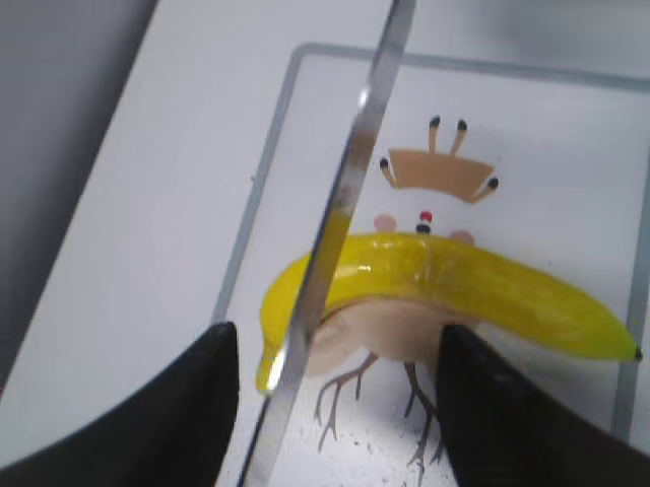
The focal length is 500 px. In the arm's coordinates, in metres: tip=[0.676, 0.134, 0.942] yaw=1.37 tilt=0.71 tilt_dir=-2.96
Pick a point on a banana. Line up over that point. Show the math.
Banana: at (488, 288)
Going straight down, the gripper lands at: (423, 372)
Offset right in the image ≈ 0.036 m
Offset up in the image ≈ 0.039 m
Image right, in the arm's axes = (cos(yaw), sin(yaw)) = (cos(1.37), sin(1.37)) = (0.199, 0.980)
Image up, in the arm's axes = (-sin(yaw), cos(yaw)) = (-0.980, 0.199)
Move = offset right * image right + offset up * image up = 0.036 * (0.199, 0.980) + 0.039 * (-0.980, 0.199) = (-0.031, 0.043) m
Goal = tip + move = (0.676, 0.134) + (-0.031, 0.043) = (0.645, 0.177) m
Distance to move = sqrt((-0.031)^2 + 0.043^2) = 0.053 m
Lined up already (within 0.02 m)? 0.053 >= 0.02, so no
